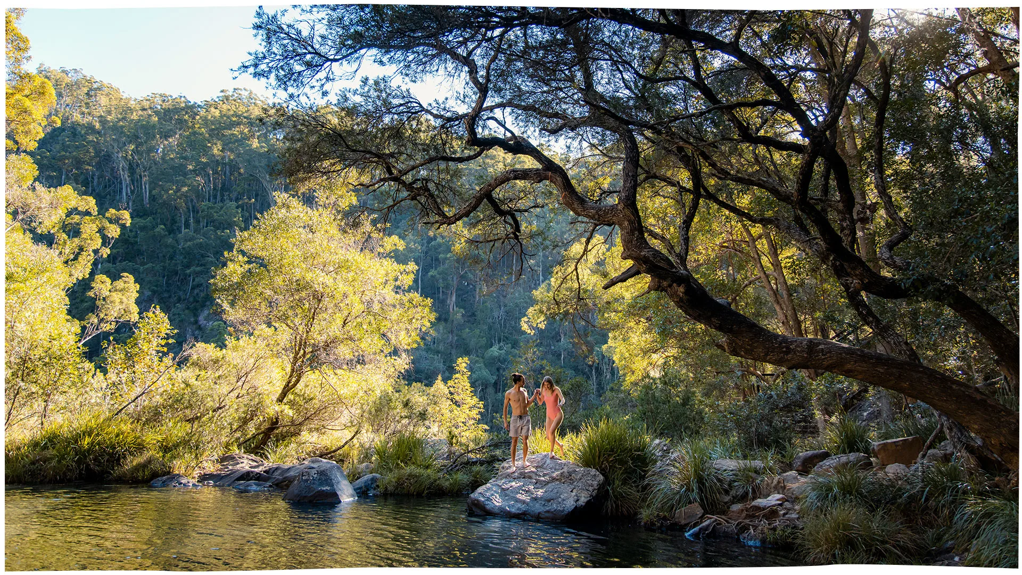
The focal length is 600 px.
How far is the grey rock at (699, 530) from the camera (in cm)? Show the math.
Opposite edges: (687, 538), (717, 519)
Physical size ≈ 36.6 cm
Apparent size = √((717 − 687)² + (538 − 519)²) = 36 px
Depth = focal length × physical size / apparent size = 600 × 36.6 / 36 = 610.0 cm
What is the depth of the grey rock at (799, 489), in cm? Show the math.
Opposite edges: (783, 494), (811, 486)
Physical size ≈ 29.3 cm
Apparent size = √((811 − 783)² + (494 − 486)²) = 29 px
Depth = focal length × physical size / apparent size = 600 × 29.3 / 29 = 606.2 cm
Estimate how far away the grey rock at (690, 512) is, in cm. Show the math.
Opposite edges: (674, 521), (701, 508)
Physical size ≈ 33.7 cm
Apparent size = √((701 − 674)² + (521 − 508)²) = 30 px
Depth = focal length × physical size / apparent size = 600 × 33.7 / 30 = 674.0 cm
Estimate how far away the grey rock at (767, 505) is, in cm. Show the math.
Opposite edges: (750, 504), (781, 504)
Physical size ≈ 32.1 cm
Apparent size = 781 − 750 = 31 px
Depth = focal length × physical size / apparent size = 600 × 32.1 / 31 = 621.3 cm
